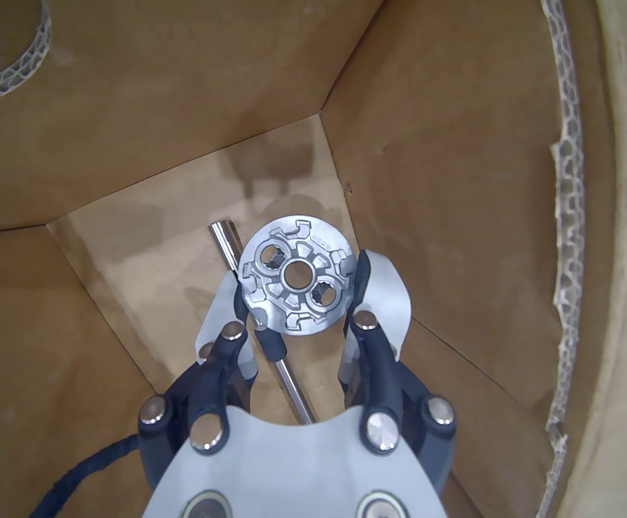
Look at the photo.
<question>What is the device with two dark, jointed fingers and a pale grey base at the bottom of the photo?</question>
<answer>A robot gripper</answer>
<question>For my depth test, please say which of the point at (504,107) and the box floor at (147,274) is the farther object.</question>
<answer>box floor at (147,274)</answer>
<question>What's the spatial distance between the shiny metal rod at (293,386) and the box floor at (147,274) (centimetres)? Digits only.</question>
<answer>15.9</answer>
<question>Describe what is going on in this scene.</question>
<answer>A two-fingered gripper is reaching down into a brown cardboard box, with a round silver metal part between its fingers. A shiny metal rod with a dark section in its middle lies on the bottom of the box, partly hidden by the round part.</answer>
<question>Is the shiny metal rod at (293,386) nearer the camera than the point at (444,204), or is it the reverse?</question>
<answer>point at (444,204)</answer>
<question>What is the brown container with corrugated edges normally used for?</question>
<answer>Storing or shipping things</answer>
